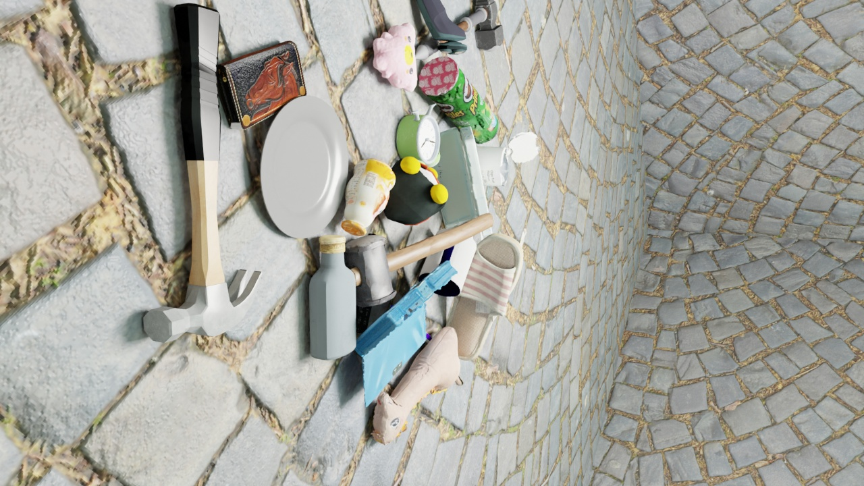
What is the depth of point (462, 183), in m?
1.073
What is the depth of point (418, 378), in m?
1.056
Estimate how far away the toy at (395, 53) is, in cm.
92.3
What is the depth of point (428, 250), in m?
0.955
